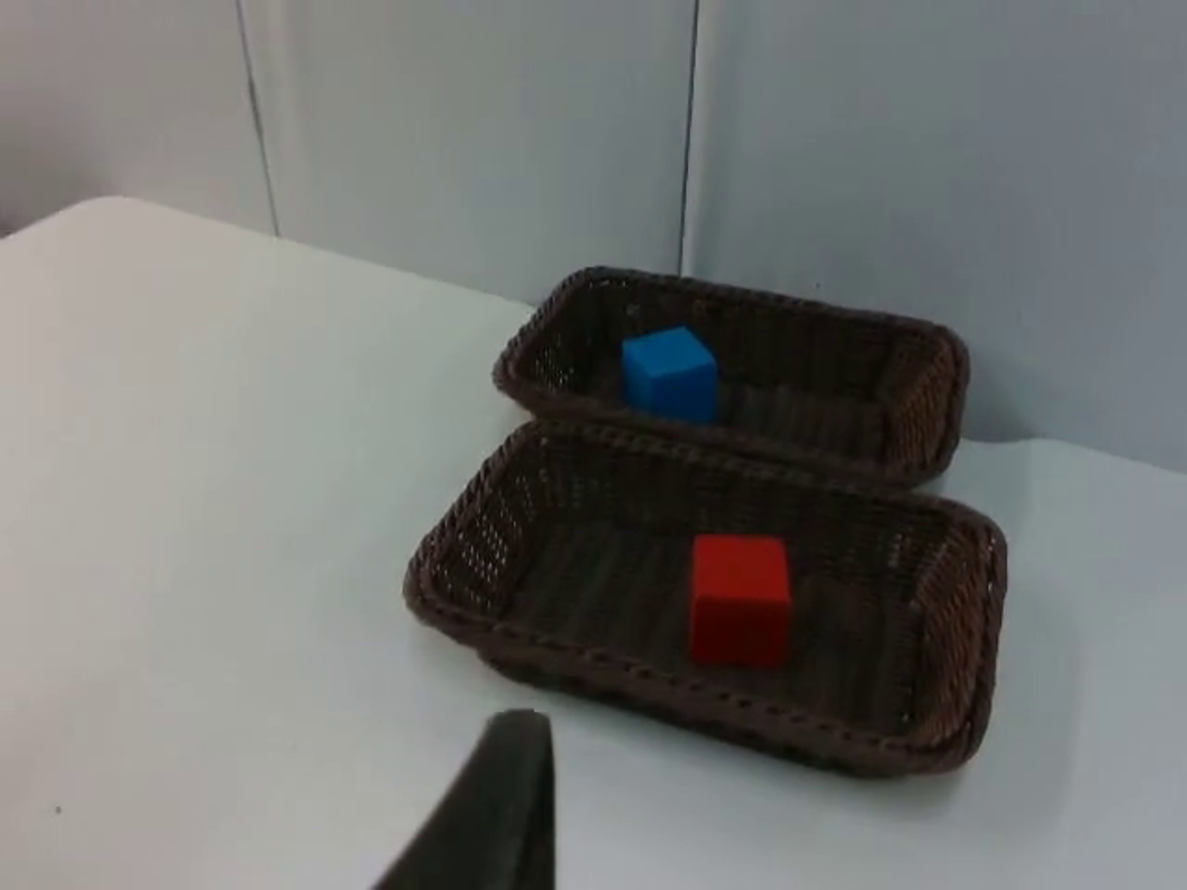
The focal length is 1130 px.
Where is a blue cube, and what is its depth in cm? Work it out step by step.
Location: (670, 369)
Edges: (624, 374), (716, 374)
Size in pixels = 716 - 624 = 92 px
Real size: about 6.2 cm
Depth = focal length * real size / size in pixels = 1130 * 6.2 / 92 = 76.2 cm
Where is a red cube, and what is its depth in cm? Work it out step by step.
Location: (739, 622)
Edges: (739, 664), (743, 536)
Size in pixels = sqrt((743 - 739)^2 + (664 - 536)^2) = 128 px
Real size: about 6.8 cm
Depth = focal length * real size / size in pixels = 1130 * 6.8 / 128 = 60.0 cm
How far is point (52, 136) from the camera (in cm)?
111.3
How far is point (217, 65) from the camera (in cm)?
96.6
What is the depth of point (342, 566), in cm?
68.4
